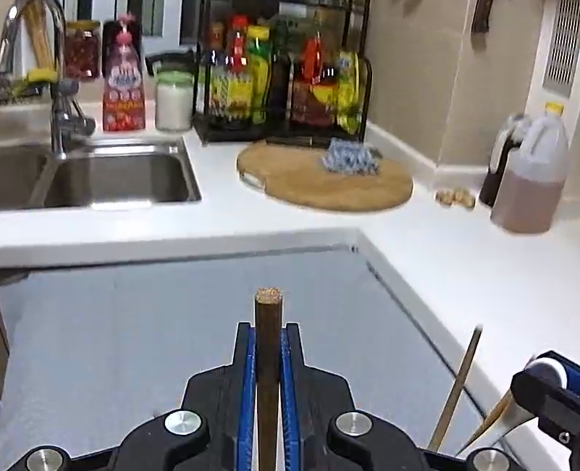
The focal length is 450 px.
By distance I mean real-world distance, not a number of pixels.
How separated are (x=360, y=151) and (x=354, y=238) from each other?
253mm

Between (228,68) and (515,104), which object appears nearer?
(515,104)

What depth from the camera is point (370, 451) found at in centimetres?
7.1

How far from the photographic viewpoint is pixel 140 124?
1016mm

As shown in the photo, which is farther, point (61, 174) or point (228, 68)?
point (228, 68)

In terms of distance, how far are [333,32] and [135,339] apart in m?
0.90

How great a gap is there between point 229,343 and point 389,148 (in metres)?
0.65

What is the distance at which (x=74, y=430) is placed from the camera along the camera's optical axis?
36.7 centimetres

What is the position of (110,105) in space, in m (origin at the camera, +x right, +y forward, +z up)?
(-0.424, 0.962, 0.308)

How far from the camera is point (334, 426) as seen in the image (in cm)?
7.8

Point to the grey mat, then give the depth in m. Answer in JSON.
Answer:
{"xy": [139, 333], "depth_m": 0.499}

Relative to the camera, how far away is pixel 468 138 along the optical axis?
0.83m

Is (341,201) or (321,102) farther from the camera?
(321,102)

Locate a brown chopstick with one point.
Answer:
(267, 406)

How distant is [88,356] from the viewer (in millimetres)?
455

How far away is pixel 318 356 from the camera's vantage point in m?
0.51

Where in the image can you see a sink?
[30,181]

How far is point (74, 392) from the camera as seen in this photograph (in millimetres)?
408

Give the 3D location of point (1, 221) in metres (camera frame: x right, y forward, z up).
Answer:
(-0.444, 0.582, 0.019)

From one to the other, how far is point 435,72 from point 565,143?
293mm
